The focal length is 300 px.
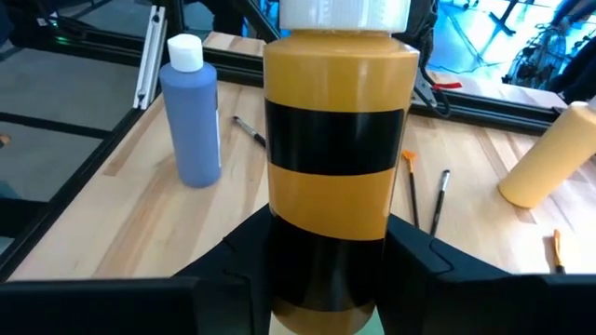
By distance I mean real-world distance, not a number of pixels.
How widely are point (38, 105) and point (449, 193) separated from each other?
2079 millimetres

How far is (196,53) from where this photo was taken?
25.5cm

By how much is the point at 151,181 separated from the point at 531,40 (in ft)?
8.462

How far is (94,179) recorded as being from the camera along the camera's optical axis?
33.9 centimetres

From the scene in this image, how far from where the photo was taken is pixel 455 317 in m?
0.054

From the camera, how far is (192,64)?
0.256m

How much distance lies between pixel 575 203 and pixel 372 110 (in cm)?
51.2

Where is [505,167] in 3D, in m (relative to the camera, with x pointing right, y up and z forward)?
(0.312, -0.005, 0.449)

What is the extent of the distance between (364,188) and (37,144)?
1881 millimetres

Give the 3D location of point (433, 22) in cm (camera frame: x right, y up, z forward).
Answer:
(19.1, 19.8, 42.0)

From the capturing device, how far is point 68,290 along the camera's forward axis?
0.033 m

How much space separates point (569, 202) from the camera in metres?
0.412

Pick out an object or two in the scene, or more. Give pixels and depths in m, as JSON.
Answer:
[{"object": "ochre bottle", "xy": [332, 140], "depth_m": 0.063}]

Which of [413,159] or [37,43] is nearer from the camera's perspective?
[413,159]

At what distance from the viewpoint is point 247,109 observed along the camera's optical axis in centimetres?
46.9

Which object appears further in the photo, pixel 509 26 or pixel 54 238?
pixel 509 26

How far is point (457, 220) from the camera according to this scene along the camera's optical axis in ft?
1.199

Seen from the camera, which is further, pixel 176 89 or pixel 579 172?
pixel 579 172
